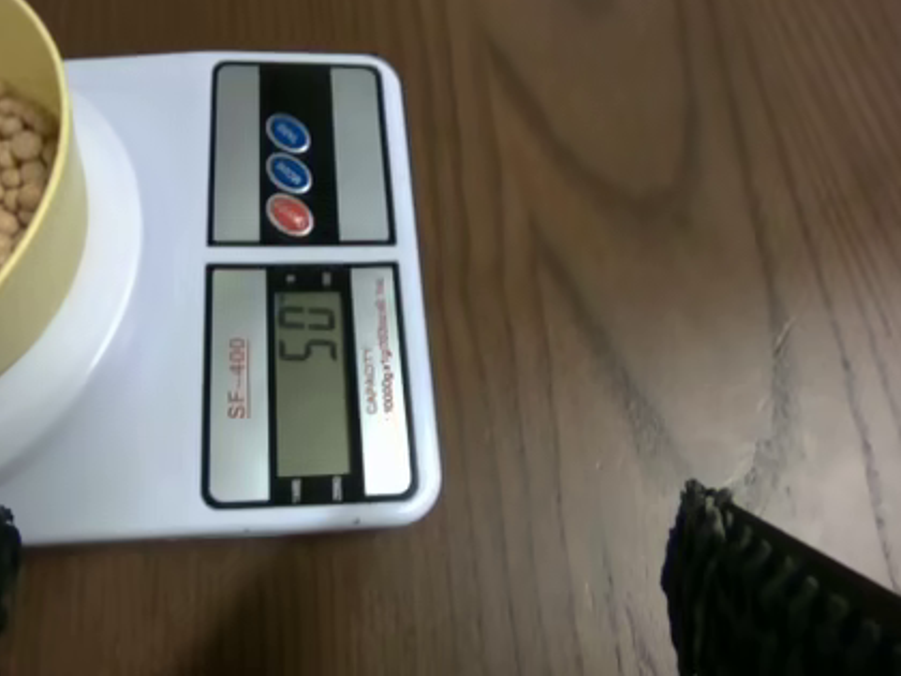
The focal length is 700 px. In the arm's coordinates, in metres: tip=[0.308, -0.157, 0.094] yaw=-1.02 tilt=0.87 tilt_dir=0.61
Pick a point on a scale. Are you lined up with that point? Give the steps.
Scale: at (211, 404)
Spot straight below the gripper: (367, 567)
Offset right in the image ~ -0.040 m
Offset up in the image ~ 0.040 m
Image right, in the arm's axes = (cos(yaw), sin(yaw)) = (cos(-1.02), sin(-1.02)) = (0.523, -0.852)
Image up, in the arm's axes = (-sin(yaw), cos(yaw)) = (0.852, 0.523)
Move = offset right * image right + offset up * image up = -0.040 * (0.523, -0.852) + 0.040 * (0.852, 0.523) = (0.013, 0.055) m
Target = tip + move = (0.308, -0.157) + (0.013, 0.055) = (0.321, -0.102) m
Distance to move = sqrt(0.013**2 + 0.055**2) = 0.057 m
Lined up (within 0.02 m)? 0.057 >= 0.02, so no
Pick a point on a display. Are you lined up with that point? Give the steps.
Display: at (307, 320)
Spot straight below the gripper: (367, 567)
Offset right in the image ~ -0.016 m
Offset up in the image ~ 0.065 m
Image right, in the arm's axes = (cos(yaw), sin(yaw)) = (cos(-1.02), sin(-1.02)) = (0.523, -0.852)
Image up, in the arm's axes = (-sin(yaw), cos(yaw)) = (0.852, 0.523)
Move = offset right * image right + offset up * image up = -0.016 * (0.523, -0.852) + 0.065 * (0.852, 0.523) = (0.047, 0.048) m
Target = tip + move = (0.308, -0.157) + (0.047, 0.048) = (0.355, -0.109) m
Distance to move = sqrt(0.047**2 + 0.048**2) = 0.067 m
Lined up (within 0.02 m)? 0.067 >= 0.02, so no
